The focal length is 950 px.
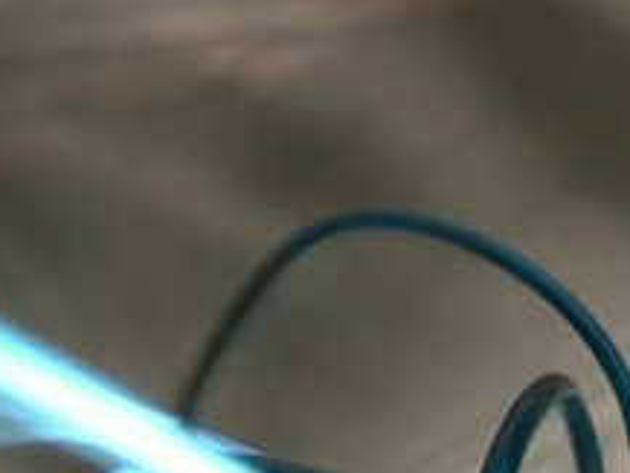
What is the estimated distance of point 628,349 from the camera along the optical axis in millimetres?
380

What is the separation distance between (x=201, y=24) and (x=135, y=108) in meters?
0.04

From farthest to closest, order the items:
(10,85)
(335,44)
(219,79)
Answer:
(335,44), (219,79), (10,85)

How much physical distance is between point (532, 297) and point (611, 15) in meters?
0.15

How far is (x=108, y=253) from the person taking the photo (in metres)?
0.31

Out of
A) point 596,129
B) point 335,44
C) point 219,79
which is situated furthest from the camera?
point 596,129

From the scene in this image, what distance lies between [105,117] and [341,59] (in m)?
0.09

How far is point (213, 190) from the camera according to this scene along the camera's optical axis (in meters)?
0.33

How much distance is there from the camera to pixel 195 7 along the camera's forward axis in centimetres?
35.1

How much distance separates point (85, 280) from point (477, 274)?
14.4 centimetres

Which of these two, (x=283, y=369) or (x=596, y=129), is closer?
(x=283, y=369)

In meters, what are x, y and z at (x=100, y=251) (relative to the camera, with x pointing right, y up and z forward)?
(-0.066, -0.005, 0.314)

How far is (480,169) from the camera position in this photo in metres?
0.38

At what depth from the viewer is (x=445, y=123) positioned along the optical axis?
1.239 ft

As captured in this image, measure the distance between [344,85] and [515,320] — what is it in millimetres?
111

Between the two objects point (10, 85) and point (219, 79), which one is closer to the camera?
point (10, 85)

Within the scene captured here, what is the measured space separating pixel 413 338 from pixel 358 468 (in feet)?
0.17

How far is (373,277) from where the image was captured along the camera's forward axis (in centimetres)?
34.6

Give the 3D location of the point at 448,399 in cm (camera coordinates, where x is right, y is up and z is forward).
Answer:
(4.9, -6.0, 34.3)

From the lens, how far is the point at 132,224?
32.0cm

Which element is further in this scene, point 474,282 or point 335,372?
point 474,282

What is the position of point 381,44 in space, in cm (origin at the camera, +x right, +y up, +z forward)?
(2.7, 7.4, 37.6)

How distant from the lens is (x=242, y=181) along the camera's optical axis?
1.110 ft
